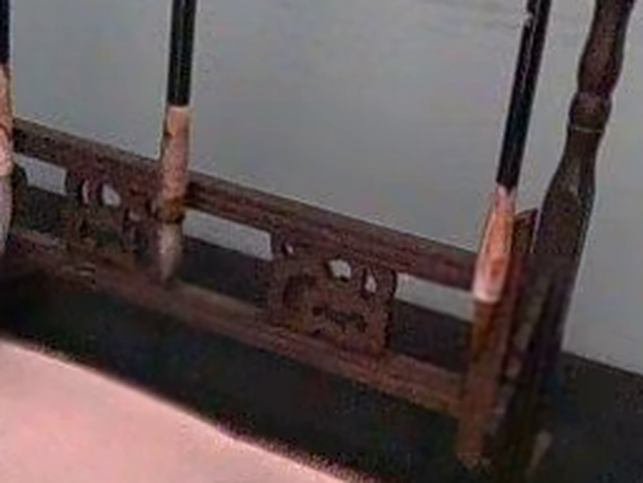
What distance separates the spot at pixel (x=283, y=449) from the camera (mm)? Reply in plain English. Around 392 mm.
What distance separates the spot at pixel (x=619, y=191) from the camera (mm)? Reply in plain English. Around 455 mm.
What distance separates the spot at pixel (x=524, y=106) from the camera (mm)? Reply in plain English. Around 283 mm.
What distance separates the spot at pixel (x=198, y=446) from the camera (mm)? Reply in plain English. Around 390 mm.
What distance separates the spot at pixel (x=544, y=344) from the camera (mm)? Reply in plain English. Around 309 mm.
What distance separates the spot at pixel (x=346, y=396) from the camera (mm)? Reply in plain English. Around 430 mm.
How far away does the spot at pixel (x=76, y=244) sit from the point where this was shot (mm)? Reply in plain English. It's about 401 mm away.
